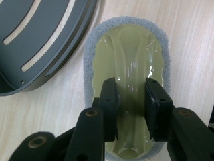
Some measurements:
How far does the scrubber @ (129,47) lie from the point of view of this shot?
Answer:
0.095 metres
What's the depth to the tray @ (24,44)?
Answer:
0.191 metres
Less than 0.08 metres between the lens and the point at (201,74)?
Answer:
no
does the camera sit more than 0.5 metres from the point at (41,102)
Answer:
no
